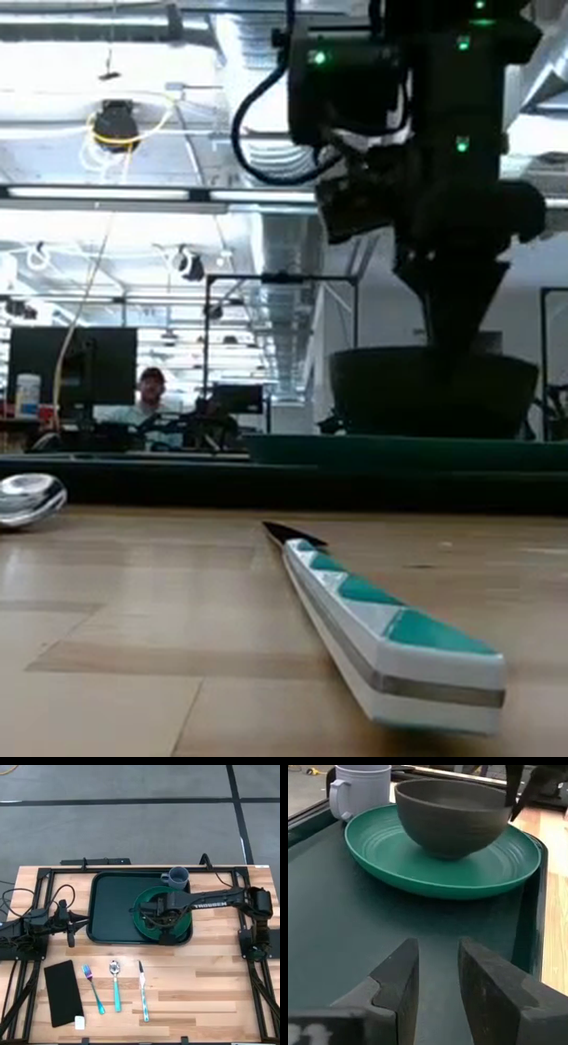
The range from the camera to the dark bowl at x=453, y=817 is 32cm.
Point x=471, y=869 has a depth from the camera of 40cm.
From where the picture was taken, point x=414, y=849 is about 43cm away.
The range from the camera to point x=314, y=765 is 376cm.
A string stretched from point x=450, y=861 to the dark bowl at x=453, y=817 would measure 10cm.
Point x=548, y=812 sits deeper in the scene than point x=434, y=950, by 37cm.
